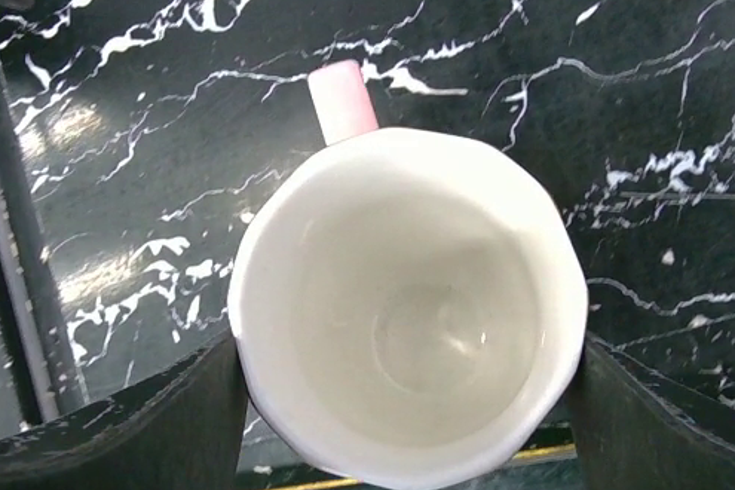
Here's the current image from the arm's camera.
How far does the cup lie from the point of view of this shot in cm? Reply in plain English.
Estimated at 16.9 centimetres.
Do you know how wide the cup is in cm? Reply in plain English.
My estimate is 8.1 centimetres.
